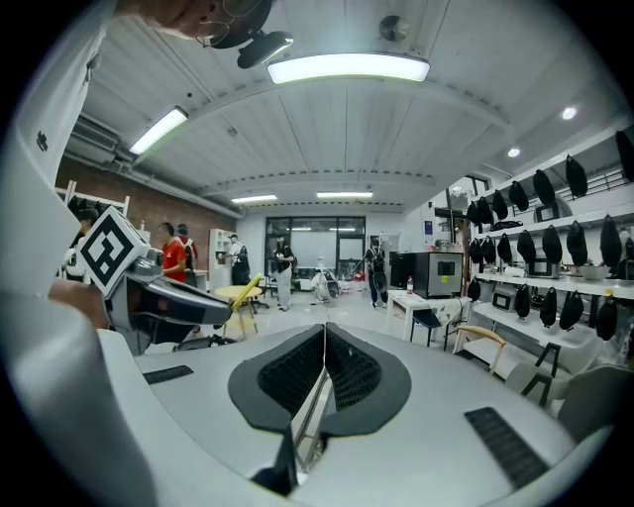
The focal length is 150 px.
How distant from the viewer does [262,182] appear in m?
2.95

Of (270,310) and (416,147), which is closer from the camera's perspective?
(416,147)

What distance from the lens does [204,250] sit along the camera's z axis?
11.623 ft

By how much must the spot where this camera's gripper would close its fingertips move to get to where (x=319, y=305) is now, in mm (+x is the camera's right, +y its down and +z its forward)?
(-49, 1233, 3352)

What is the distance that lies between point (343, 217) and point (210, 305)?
4869mm

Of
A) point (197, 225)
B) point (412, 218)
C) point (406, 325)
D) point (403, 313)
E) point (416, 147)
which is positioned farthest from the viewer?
point (412, 218)

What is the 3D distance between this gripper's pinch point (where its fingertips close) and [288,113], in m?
2.24

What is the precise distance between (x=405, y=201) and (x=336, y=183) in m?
2.33

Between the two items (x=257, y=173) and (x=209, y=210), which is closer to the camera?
(x=257, y=173)

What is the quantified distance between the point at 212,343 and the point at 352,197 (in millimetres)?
4358

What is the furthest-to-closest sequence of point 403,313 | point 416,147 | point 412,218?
point 412,218 > point 403,313 > point 416,147

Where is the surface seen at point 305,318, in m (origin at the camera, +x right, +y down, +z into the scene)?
(-0.308, 1.269, 2.699)

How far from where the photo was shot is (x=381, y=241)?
13.161 feet

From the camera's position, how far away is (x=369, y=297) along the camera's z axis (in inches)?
161.34

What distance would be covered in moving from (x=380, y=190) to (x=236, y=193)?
3.82 metres

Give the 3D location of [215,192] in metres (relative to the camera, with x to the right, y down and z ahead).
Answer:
(-2.629, -1.465, 3.110)

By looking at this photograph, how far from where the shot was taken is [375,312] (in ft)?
9.80

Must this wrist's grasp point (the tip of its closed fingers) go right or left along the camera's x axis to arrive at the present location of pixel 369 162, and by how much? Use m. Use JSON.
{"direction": "right", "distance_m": 0.885}

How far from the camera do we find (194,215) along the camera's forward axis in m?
3.19

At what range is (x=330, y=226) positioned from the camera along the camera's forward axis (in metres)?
4.81

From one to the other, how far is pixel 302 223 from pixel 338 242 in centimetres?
132.4

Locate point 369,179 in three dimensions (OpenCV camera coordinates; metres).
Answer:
(0.959, -1.437, 2.744)

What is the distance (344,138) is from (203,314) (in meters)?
2.50

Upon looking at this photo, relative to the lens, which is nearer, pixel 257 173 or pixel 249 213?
pixel 257 173

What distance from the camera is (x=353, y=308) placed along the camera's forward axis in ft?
10.71

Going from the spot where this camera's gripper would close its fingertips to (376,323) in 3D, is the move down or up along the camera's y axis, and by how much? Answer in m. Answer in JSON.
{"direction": "down", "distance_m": 1.237}

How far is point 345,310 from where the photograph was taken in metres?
3.15
